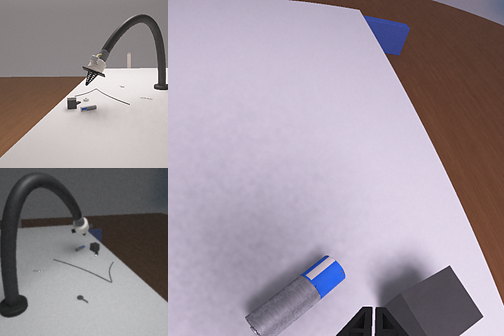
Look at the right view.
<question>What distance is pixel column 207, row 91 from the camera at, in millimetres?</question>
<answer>306 millimetres</answer>
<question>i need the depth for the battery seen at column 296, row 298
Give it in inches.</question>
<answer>6.6 inches</answer>
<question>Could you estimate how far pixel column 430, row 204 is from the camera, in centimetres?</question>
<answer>26.6 centimetres</answer>
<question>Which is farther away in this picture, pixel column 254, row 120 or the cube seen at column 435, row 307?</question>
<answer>pixel column 254, row 120</answer>
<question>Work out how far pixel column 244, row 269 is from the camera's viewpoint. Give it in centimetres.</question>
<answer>19.4 centimetres</answer>
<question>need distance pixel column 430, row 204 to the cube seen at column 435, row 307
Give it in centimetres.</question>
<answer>12.2 centimetres</answer>
